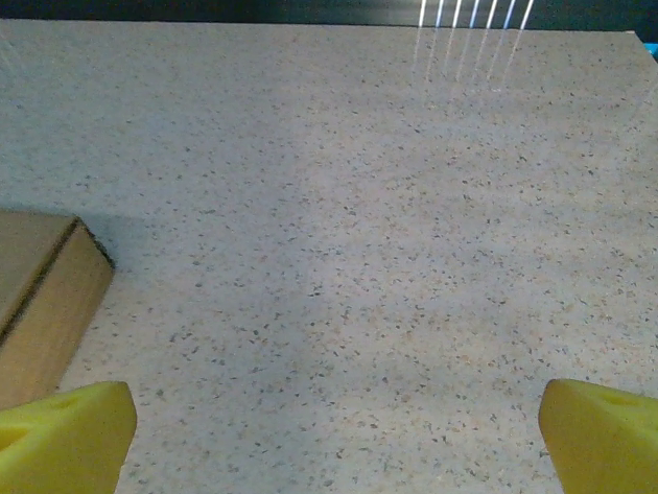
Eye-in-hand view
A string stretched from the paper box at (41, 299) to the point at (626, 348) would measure 313 mm.
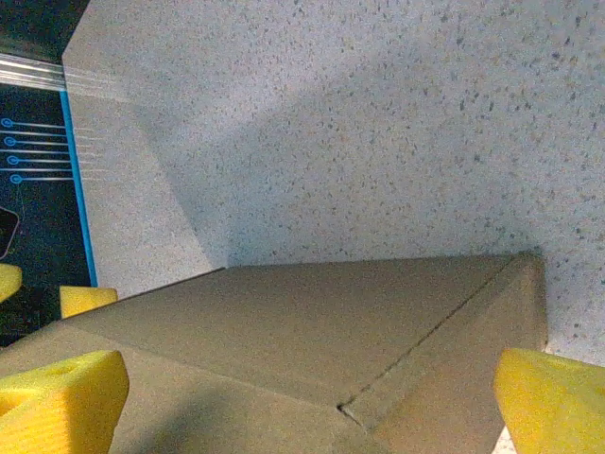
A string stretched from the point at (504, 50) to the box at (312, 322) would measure 174 mm.
